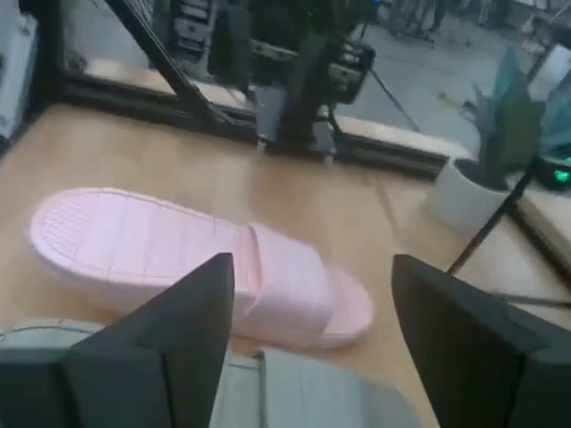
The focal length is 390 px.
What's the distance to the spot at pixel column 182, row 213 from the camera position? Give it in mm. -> That's 327 millimetres.
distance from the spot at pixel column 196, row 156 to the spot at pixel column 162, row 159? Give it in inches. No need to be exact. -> About 2 inches, straight-line.
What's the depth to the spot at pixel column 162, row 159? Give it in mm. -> About 496 millimetres from the camera.
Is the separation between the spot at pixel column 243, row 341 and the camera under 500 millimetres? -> yes
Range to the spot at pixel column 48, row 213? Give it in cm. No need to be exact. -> Depth: 28 centimetres.
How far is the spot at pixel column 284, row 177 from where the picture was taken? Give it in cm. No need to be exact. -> 55 centimetres or so.
